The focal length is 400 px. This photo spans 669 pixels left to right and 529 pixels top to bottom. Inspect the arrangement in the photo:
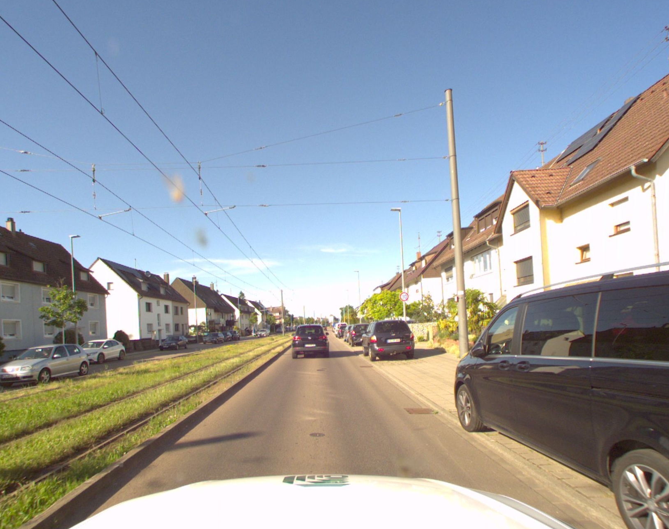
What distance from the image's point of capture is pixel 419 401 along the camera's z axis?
8.08 metres

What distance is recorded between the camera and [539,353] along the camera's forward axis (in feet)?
12.6

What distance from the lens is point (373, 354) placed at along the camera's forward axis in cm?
1608

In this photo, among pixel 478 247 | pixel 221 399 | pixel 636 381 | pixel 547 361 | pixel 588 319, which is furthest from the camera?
pixel 478 247

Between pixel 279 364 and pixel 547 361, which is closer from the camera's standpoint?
pixel 547 361

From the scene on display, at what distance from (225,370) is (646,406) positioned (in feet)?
43.6

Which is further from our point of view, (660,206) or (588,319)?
(660,206)

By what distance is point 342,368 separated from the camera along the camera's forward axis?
14402 millimetres

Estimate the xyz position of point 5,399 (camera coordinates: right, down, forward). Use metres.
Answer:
(-8.55, 3.42, 9.51)

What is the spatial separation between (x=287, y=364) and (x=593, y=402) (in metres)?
14.0

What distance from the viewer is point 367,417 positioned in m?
6.59

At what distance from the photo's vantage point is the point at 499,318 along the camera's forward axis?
4.95 m

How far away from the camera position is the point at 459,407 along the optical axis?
5.89 metres

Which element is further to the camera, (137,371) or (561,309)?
(137,371)

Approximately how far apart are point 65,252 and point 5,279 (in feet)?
50.3

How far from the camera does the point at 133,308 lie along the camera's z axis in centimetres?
4910

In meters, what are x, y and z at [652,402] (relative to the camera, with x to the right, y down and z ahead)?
(1.98, 0.86, 2.53)

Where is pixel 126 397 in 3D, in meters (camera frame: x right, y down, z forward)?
(-5.03, 3.13, 9.01)

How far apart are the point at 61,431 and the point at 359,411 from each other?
16.0 feet

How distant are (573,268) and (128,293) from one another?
4762 centimetres

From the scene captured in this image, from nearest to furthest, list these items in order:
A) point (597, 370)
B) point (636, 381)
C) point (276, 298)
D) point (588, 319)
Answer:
point (636, 381)
point (597, 370)
point (588, 319)
point (276, 298)

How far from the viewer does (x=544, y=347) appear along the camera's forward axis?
384cm

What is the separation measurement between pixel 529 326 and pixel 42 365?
16.2 m
